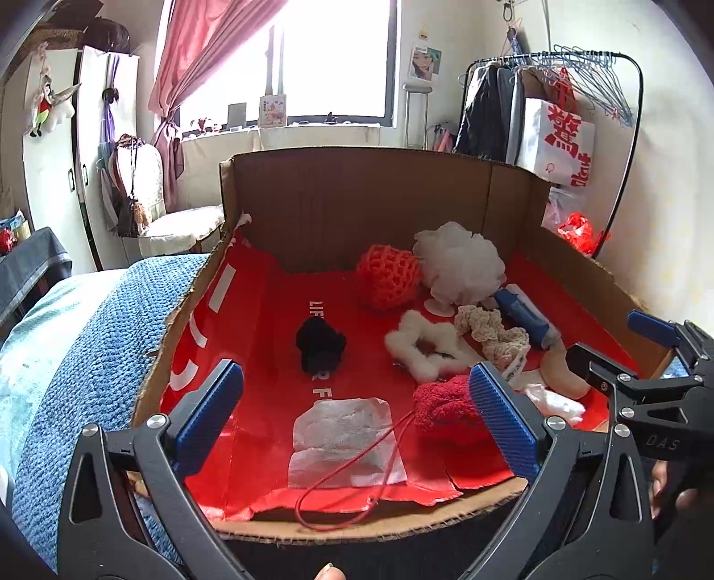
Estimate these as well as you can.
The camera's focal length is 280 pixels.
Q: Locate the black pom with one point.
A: (319, 346)
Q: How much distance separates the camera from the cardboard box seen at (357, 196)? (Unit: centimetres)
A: 26.9
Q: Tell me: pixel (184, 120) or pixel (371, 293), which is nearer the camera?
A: pixel (371, 293)
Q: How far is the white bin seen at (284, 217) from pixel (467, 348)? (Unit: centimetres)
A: Not in the image
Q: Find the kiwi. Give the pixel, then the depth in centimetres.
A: Can't see any kiwi
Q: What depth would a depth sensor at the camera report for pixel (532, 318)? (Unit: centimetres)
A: 21.6
